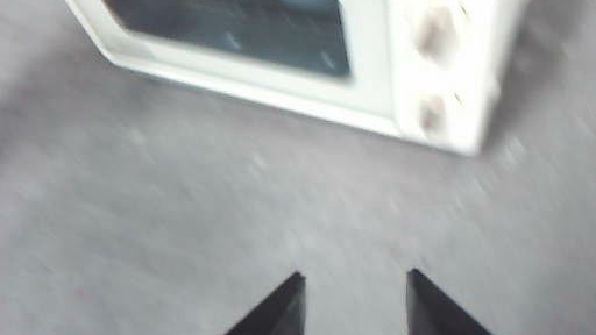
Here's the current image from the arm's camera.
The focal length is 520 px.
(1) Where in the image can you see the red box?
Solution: This image doesn't seem to have a red box in it.
(2) How far laterally do the gripper fingers have to travel to be aligned with the oven at pixel x=323, y=12 (cm)?
Solution: For the oven at pixel x=323, y=12: 2.1cm to the left.
